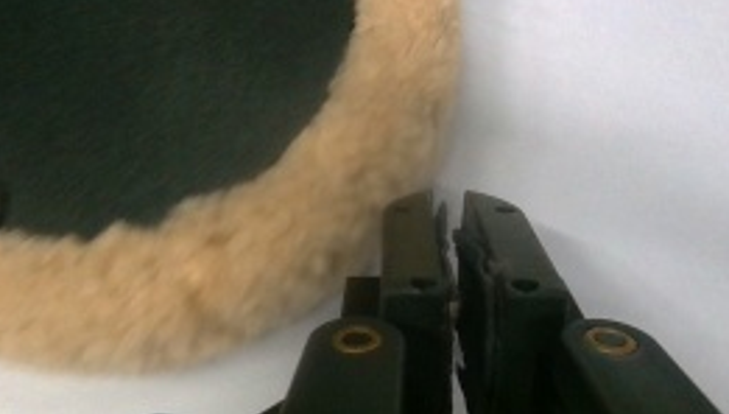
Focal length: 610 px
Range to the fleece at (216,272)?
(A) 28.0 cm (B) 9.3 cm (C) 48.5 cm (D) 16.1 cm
B
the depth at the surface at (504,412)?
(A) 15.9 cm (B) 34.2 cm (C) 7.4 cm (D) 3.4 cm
C
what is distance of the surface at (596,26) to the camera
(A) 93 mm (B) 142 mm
B
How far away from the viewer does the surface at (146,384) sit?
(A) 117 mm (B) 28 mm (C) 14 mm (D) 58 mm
A
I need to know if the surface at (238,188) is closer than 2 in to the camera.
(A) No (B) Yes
A
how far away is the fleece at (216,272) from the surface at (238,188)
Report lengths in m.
0.014 m
